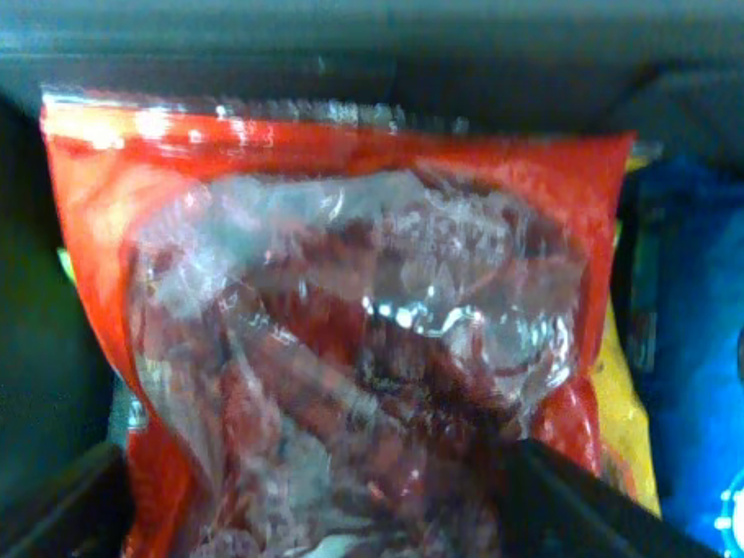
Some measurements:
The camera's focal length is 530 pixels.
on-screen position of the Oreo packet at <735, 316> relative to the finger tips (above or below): above
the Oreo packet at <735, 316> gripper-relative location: right 8.7 centimetres, up 2.1 centimetres, forward 2.6 centimetres
